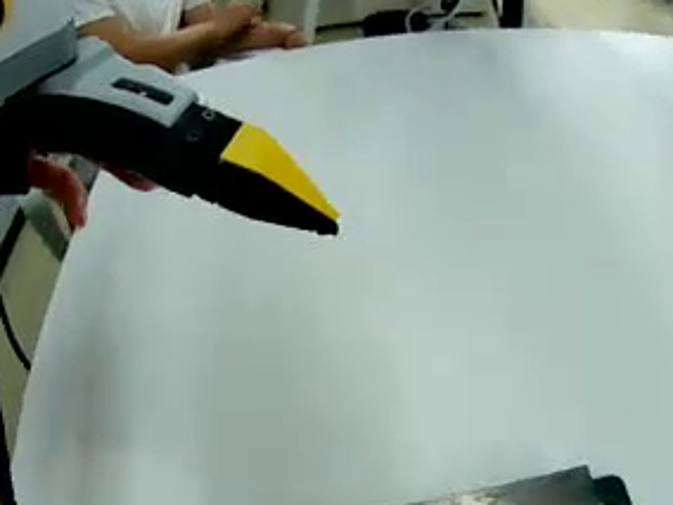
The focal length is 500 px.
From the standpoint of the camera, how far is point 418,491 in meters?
0.198

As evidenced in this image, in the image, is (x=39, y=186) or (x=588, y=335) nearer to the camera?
(x=39, y=186)

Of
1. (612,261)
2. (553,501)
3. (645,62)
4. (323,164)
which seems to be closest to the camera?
(553,501)

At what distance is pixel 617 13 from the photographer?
7.961ft

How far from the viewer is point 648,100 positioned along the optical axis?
1.331 feet

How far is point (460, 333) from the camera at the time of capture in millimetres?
254

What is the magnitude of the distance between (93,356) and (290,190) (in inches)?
7.51

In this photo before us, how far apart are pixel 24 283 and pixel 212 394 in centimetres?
154.1

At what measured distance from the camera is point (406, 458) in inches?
8.27

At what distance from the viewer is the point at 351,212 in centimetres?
33.2

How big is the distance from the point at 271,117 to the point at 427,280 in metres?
0.239

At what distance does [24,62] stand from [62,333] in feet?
0.672

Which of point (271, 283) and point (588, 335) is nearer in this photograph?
point (588, 335)

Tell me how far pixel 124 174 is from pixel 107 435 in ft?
0.453

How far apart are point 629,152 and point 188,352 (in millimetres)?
353

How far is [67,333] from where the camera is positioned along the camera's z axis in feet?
0.971

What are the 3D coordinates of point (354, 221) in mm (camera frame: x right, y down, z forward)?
(11, -20, 325)

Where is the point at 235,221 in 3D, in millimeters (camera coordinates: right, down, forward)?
(-70, -22, 343)

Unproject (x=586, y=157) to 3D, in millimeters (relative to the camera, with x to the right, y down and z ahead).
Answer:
(188, -78, 346)

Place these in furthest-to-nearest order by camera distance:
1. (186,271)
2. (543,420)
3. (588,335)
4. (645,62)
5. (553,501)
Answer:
(645,62), (186,271), (588,335), (543,420), (553,501)

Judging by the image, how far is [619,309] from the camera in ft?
0.813

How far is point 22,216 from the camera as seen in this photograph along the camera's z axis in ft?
5.393

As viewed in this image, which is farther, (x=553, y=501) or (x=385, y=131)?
(x=385, y=131)
